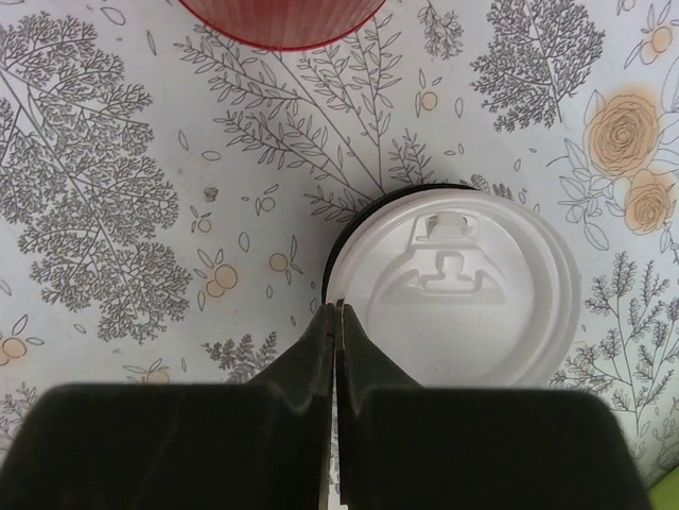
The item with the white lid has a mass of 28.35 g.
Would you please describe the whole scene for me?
A dark two-fingered gripper points down at a surface with a floral and leafy pattern. A round white plastic lid with a dark rim behind it sits near the fingertips. Part of a red object shows at the top edge, and a bit of green shows in the lower right corner.
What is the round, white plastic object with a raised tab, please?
A disposable cup lid.
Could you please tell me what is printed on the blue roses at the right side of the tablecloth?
The roses are orange, not blue, with dark line drawing.
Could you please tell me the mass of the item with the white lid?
28.35 g
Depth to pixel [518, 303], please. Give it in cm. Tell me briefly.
Estimated at 17.6 centimeters.
